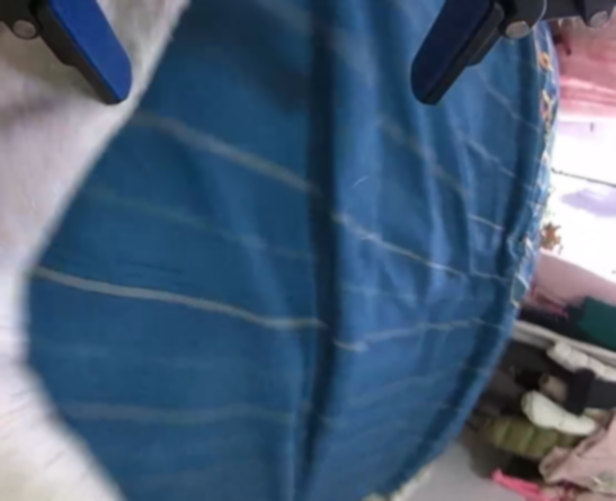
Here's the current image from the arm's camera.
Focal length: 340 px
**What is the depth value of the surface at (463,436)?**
around 149.0 cm

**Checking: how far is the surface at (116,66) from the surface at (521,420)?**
around 162.6 cm

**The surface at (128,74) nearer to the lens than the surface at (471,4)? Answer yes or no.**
no

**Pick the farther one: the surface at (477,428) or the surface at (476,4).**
the surface at (477,428)

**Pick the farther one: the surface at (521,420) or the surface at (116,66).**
the surface at (521,420)

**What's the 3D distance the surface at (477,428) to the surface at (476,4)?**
around 192.0 cm

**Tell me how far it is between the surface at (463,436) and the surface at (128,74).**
around 197.6 cm

